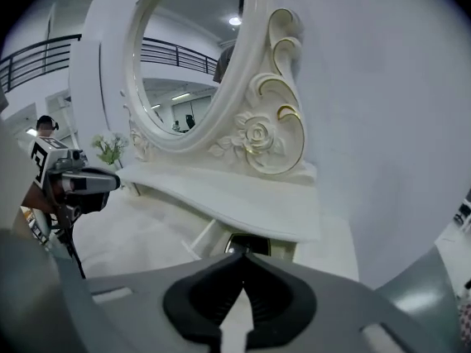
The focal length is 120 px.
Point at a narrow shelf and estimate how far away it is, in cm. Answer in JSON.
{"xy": [226, 197], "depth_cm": 23.1}
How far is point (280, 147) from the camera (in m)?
0.227
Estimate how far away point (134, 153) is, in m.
0.454
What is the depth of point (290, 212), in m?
0.190
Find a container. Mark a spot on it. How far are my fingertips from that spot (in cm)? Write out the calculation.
Where the fingertips would meet: at (237, 249), depth ≈ 10.7 cm
Container: at (248, 245), depth ≈ 19.2 cm
Forward = object depth - fingertip depth = 19.2 - 10.7 = 8.5 cm
Right of the fingertips ≈ 1.3 cm
Down from the fingertips ≈ 3.7 cm
Total distance = sqrt(forward^2 + right^2 + down^2) = sqrt(8.5^2 + 1.3^2 + 3.7^2) = 9.4 cm
